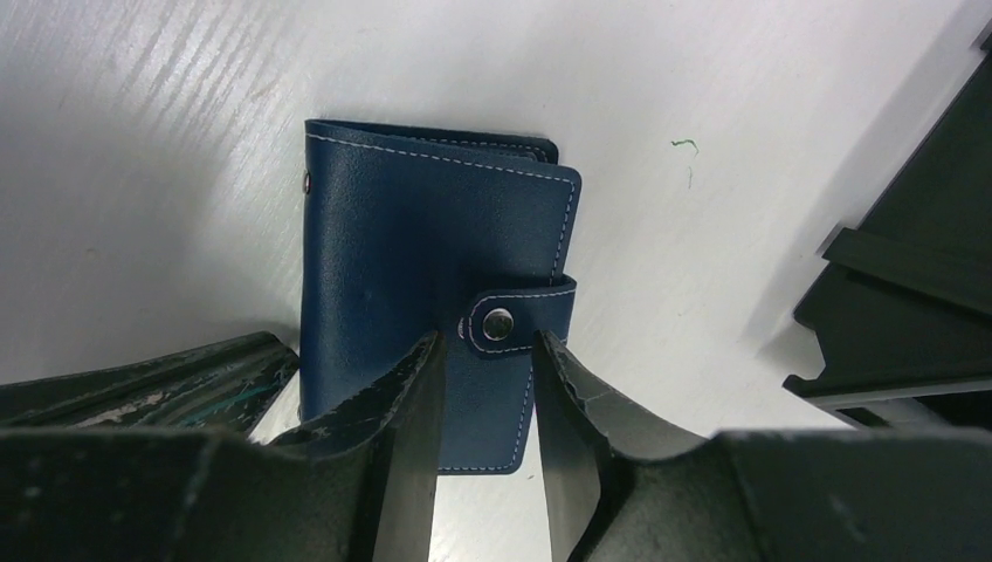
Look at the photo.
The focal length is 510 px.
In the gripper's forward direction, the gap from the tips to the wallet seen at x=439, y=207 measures 2.3 cm.
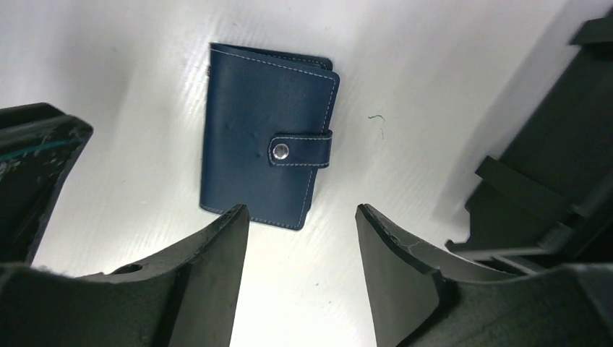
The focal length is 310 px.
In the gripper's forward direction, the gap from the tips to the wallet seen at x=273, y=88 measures 7.5 cm.
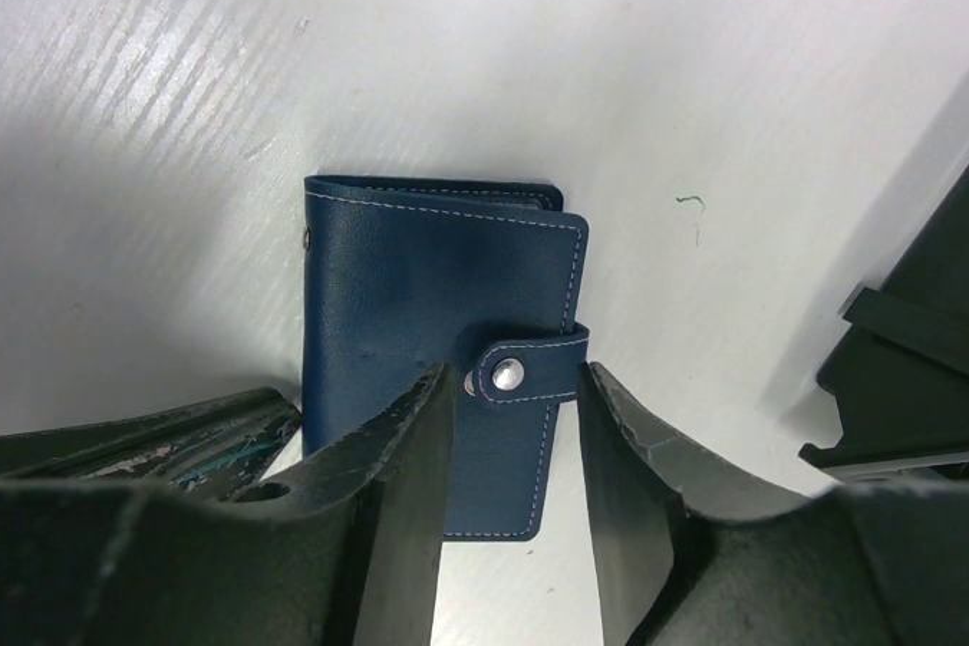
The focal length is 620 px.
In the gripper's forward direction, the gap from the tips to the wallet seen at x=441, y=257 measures 3.6 cm.
